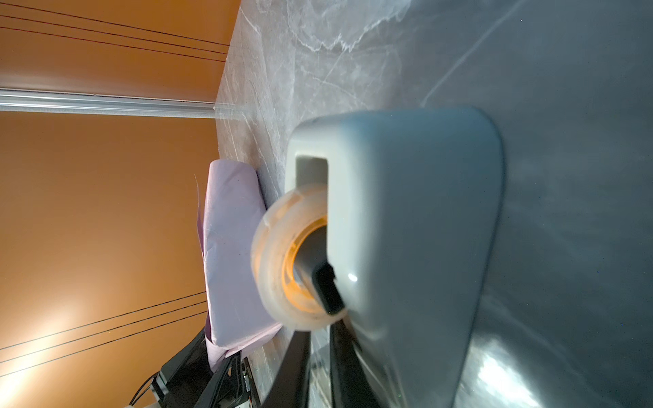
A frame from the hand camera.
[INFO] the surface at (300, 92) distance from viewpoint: 7.2 inches
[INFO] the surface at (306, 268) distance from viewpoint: 2.7 inches
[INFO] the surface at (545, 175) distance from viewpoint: 2.4 inches
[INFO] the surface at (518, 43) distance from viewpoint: 2.4 inches
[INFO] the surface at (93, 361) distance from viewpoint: 28.4 inches
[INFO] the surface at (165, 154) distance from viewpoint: 30.2 inches
